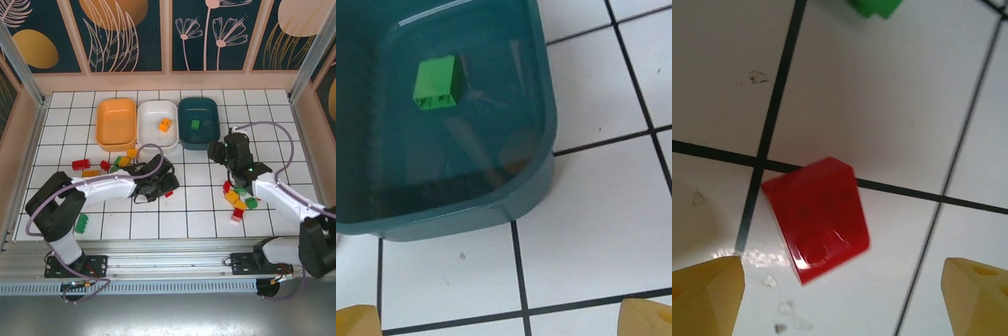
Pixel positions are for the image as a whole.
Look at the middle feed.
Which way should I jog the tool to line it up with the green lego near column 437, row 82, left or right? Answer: left
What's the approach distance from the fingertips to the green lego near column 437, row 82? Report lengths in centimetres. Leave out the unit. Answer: 23.9
